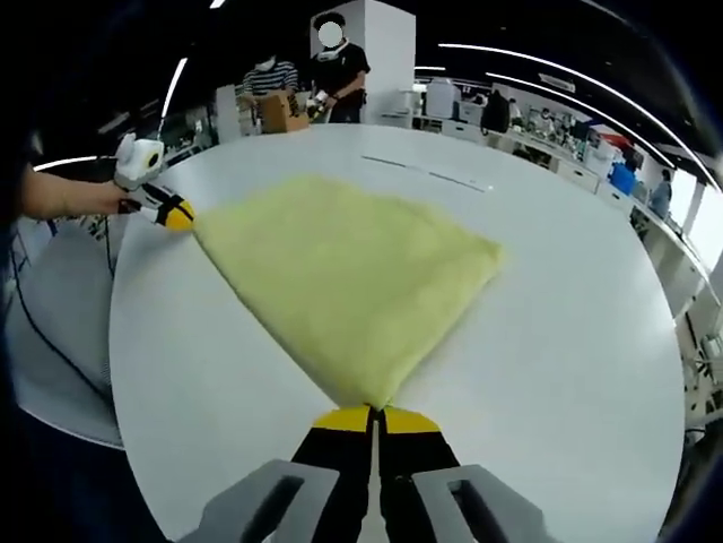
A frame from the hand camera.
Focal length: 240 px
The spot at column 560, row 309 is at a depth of 15.9 cm.
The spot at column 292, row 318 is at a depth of 15.9 cm.
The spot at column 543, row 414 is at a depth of 10.3 cm.
